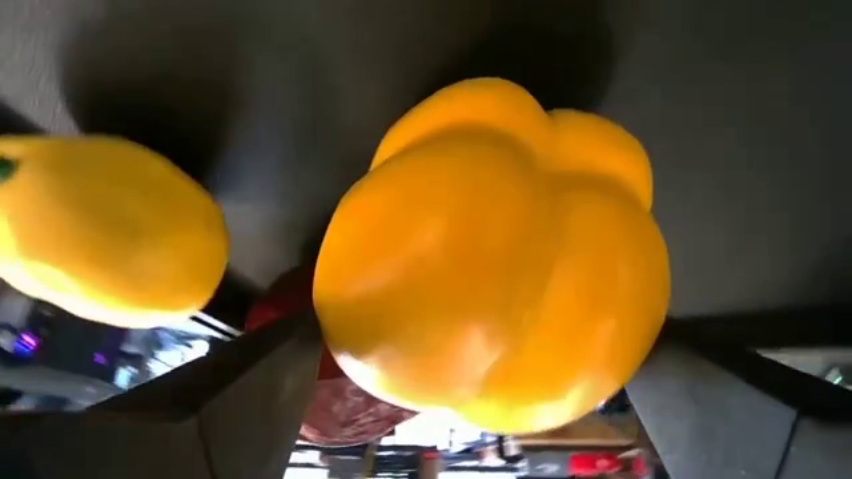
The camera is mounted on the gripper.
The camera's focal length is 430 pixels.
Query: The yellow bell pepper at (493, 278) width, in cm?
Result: 6.3
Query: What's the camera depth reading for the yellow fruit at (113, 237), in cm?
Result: 9.7
